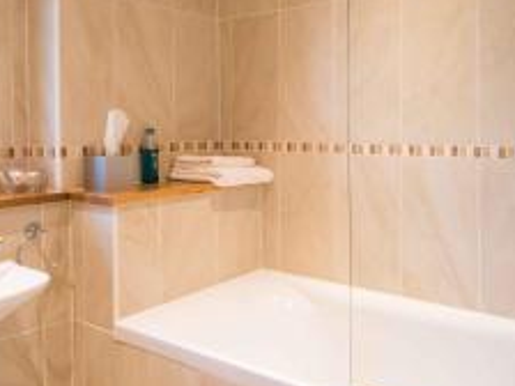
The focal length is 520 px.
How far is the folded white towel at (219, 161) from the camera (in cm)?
227.0
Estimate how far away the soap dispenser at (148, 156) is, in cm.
214.5
